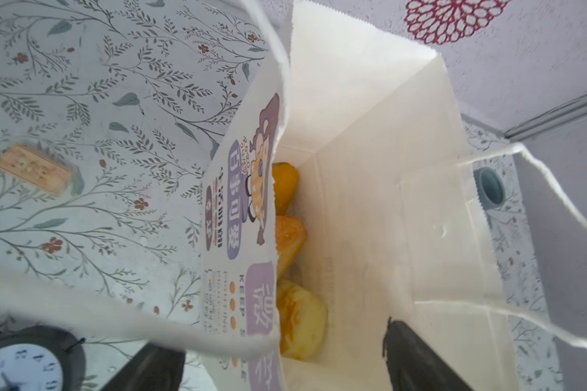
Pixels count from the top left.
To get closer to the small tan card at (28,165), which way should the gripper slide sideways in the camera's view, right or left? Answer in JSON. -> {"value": "left"}
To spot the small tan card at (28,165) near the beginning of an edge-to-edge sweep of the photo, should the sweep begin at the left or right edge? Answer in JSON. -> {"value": "left"}
